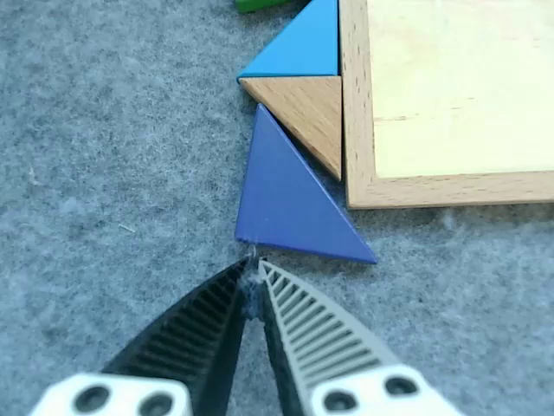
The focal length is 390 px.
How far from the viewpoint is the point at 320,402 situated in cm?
7.0

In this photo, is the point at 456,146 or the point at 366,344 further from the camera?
the point at 456,146

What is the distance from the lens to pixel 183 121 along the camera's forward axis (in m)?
0.14

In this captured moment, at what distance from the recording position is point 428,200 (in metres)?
0.12

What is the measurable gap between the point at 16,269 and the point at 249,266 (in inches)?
3.29

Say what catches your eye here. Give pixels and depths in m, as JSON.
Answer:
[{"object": "dark blue triangle", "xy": [291, 202], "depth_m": 0.124}]

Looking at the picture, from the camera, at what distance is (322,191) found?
0.12m

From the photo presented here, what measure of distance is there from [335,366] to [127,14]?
0.449 ft

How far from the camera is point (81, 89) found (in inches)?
5.55

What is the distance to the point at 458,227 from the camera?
0.417ft

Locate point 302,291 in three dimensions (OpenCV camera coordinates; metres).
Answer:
(0.007, 0.022, 0.106)

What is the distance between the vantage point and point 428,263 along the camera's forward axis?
0.13 metres

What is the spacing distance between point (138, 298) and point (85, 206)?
1.47 inches

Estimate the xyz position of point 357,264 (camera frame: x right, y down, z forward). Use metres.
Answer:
(0.026, 0.018, 0.129)

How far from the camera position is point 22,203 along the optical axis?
139mm

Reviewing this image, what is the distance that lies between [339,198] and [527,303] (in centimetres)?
6.7

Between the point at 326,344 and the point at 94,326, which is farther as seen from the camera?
the point at 94,326
